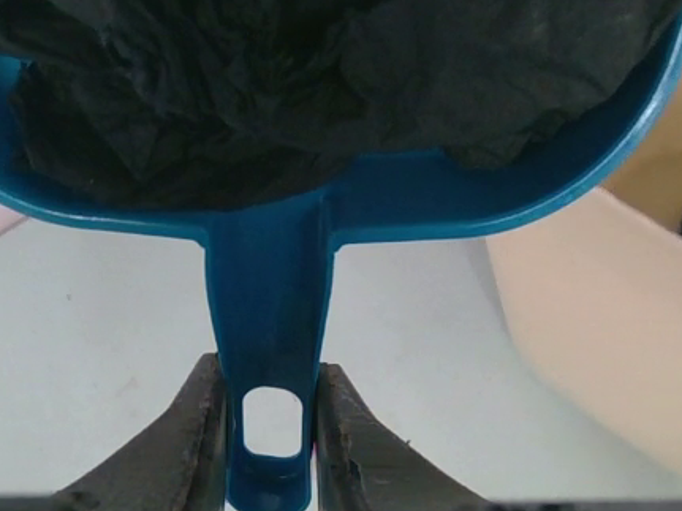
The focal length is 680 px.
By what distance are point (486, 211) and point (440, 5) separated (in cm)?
3.4

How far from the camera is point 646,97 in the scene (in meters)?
0.097

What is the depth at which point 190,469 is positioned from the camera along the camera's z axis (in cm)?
8.3

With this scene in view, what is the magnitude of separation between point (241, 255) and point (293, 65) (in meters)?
0.035

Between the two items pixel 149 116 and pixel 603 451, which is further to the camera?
pixel 603 451

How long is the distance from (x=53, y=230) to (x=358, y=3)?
1.611 ft

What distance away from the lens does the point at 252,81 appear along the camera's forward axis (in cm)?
9.2

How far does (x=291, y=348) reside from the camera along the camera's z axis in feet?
0.394

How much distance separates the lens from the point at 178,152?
0.337ft

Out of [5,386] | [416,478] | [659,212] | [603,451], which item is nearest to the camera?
[416,478]

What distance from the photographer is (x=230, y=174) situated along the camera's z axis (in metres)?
0.104

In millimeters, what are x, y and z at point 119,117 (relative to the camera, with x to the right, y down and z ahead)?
(-33, -20, 100)

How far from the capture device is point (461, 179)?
113 mm

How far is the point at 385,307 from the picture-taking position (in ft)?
1.408

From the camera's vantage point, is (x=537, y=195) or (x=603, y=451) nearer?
(x=537, y=195)

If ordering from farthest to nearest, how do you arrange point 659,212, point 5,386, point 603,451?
point 5,386 > point 659,212 > point 603,451

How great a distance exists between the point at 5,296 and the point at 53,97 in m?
0.462

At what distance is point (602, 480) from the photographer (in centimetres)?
36.2

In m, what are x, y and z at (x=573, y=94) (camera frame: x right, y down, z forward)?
(0.029, -0.020, 0.090)

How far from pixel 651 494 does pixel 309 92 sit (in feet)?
1.118

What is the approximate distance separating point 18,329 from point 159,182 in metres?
0.448

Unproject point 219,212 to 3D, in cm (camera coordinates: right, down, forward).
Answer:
(-2.0, -0.7, 10.9)

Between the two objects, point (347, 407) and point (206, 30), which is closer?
point (206, 30)
